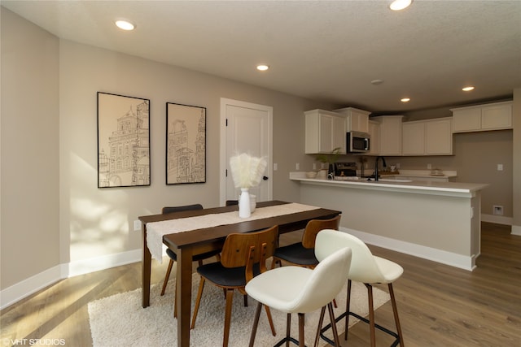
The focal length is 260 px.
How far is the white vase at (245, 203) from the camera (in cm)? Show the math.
Opposite edges: (244, 188), (245, 218)
Actual size: about 24.6 cm
Size in pixels = sqrt((245 - 244)^2 + (218 - 188)^2) = 30 px
Depth = focal length * actual size / size in pixels = 260 * 24.6 / 30 = 213.2 cm
